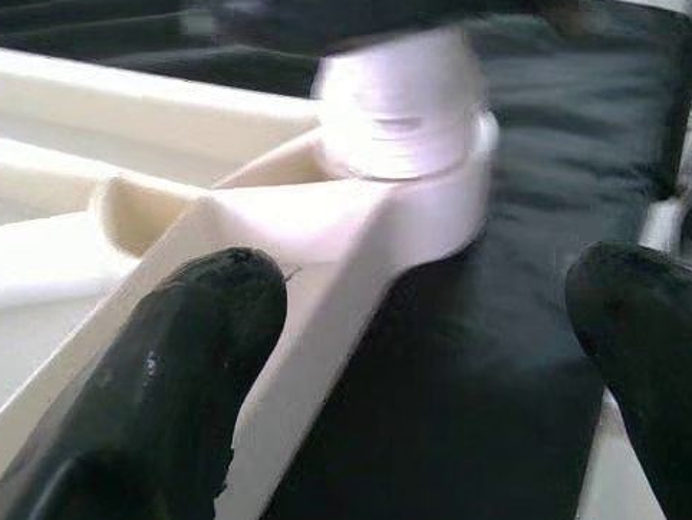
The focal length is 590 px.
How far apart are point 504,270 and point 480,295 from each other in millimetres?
13

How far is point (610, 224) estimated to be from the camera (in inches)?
7.74

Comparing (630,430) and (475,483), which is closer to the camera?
(630,430)

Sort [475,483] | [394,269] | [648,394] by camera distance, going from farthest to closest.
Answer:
[394,269], [475,483], [648,394]

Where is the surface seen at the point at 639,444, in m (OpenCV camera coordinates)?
(0.040, 0.025, 0.079)

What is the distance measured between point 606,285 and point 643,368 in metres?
0.015

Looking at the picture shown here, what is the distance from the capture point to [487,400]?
0.161 meters

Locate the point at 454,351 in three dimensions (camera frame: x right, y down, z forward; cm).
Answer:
(3.2, 2.7, 17.4)

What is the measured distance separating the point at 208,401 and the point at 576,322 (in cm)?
6.3

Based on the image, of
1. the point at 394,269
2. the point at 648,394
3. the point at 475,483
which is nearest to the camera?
the point at 648,394

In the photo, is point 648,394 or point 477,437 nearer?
point 648,394

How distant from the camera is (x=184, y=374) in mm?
67

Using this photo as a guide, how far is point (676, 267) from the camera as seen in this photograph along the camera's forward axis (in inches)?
2.99

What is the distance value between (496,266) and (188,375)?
143 mm

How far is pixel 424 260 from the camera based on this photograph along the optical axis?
19.0cm

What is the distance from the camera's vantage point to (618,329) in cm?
8.4

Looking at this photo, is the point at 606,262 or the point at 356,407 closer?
the point at 606,262

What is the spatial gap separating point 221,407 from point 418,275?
0.417 feet

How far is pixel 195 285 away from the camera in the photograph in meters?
0.081

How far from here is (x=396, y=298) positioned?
7.48 inches

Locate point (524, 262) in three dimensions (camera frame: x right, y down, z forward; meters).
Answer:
(0.060, 0.001, 0.192)

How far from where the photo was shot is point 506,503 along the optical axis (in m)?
0.143
